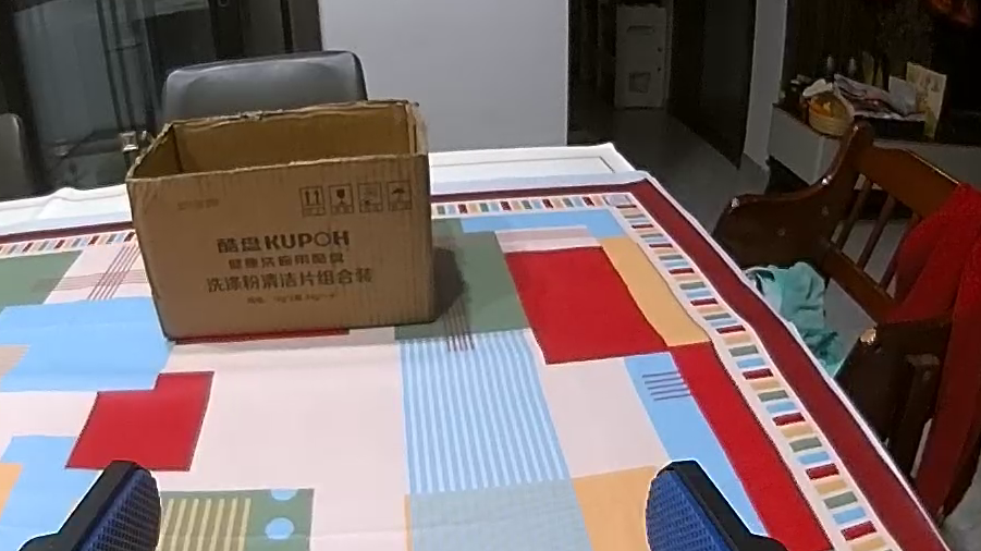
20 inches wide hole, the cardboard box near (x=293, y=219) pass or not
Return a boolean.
True

